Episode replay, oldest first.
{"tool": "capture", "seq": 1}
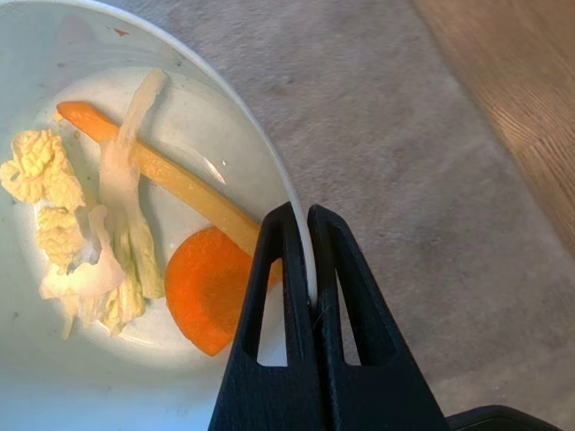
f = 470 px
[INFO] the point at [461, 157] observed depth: 28.9 in
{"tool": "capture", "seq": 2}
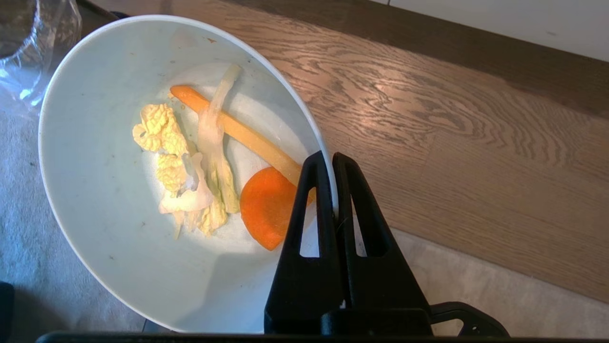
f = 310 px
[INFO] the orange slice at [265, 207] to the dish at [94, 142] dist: 3.2 in
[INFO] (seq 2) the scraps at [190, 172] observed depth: 5.9 in
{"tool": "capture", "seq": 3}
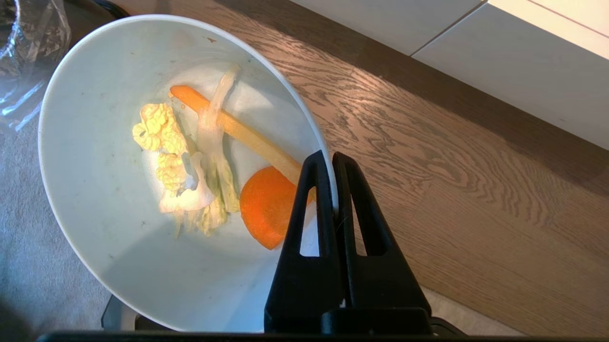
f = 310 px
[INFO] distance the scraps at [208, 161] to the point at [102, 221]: 2.3 in
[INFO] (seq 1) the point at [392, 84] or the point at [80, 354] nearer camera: The point at [80, 354]
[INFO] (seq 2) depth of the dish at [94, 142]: 5.3 in
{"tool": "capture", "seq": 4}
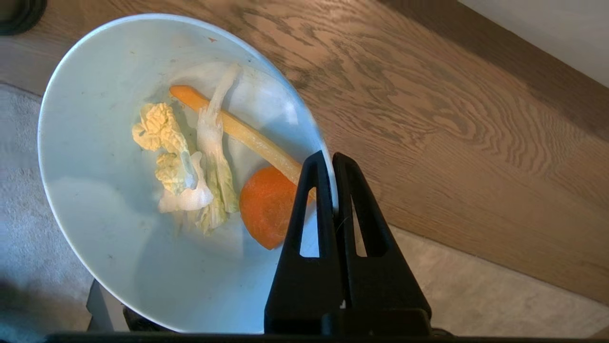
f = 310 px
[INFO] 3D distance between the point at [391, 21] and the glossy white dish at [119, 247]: 22.8 in
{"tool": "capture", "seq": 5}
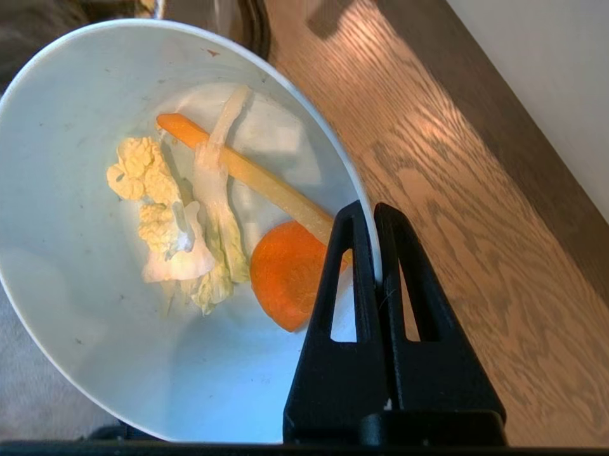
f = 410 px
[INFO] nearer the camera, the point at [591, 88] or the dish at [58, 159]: The dish at [58, 159]
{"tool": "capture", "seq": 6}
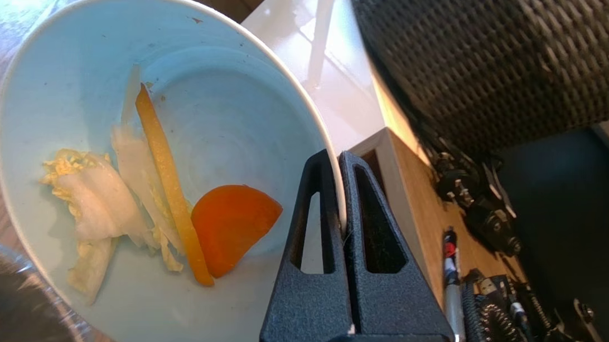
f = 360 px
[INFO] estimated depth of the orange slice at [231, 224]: 6.4 in
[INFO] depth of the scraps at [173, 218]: 6.4 in
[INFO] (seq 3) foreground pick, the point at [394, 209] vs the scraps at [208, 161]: The scraps at [208, 161]
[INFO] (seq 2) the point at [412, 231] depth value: 31.3 in
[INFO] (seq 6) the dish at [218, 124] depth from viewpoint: 6.3 in
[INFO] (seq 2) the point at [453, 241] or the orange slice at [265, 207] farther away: The point at [453, 241]
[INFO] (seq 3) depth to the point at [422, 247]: 31.8 in
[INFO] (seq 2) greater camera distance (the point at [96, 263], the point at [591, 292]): The point at [591, 292]
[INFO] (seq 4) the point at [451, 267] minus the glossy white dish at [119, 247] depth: 29.6 in
